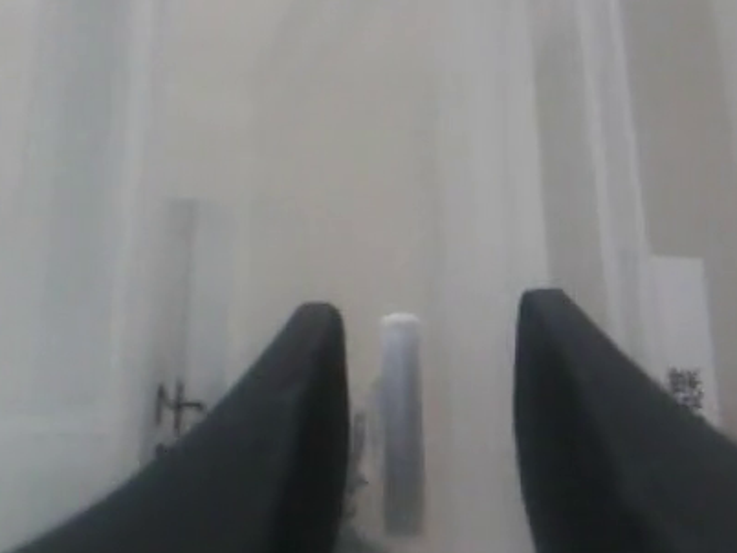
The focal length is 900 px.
Looking through the camera, the surface at (x=682, y=520) is about 6.7 cm away.
The scene depth at the surface at (x=175, y=412) is 13.3 cm.
Between the surface at (x=483, y=513) and the surface at (x=303, y=467), the nearer to the camera turns out to be the surface at (x=303, y=467).
The depth of the surface at (x=90, y=526) is 7.1 cm.
The surface at (x=103, y=541) sits 6.8 cm from the camera.
A straight line from the surface at (x=483, y=513) to the surface at (x=103, y=541) would be 7.3 cm long.
Looking through the camera, the surface at (x=261, y=434) is about 8.7 cm away.
